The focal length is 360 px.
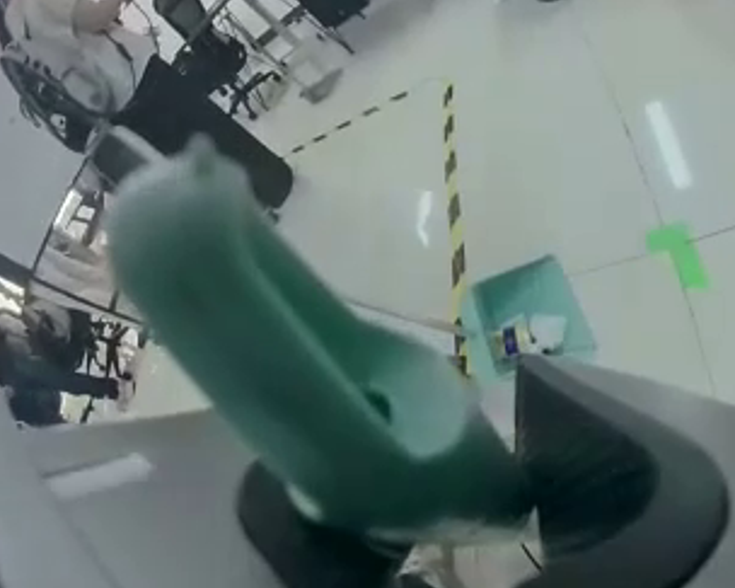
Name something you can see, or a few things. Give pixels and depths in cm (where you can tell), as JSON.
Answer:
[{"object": "green broom handle", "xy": [305, 359]}, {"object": "dustpan", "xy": [523, 308], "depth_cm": 79.0}]

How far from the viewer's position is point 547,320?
71.3 cm

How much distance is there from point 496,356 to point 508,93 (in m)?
0.846

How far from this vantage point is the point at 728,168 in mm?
491

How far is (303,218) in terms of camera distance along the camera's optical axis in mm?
1616

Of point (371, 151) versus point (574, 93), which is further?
point (371, 151)

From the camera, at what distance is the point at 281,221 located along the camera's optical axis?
5.749ft

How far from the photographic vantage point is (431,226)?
42.48 inches

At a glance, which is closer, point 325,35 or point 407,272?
point 407,272

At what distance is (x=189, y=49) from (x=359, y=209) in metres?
2.077

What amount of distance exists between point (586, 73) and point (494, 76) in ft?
1.186

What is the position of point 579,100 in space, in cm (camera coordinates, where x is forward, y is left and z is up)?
(80.2, -57.9, 53.3)

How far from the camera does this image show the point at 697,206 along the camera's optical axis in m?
0.541

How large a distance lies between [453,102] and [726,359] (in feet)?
3.812

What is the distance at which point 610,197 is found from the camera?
2.278 ft

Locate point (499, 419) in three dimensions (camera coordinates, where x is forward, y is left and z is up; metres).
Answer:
(0.783, -0.271, -0.287)

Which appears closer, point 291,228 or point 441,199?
point 441,199

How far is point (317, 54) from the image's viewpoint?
7.733ft
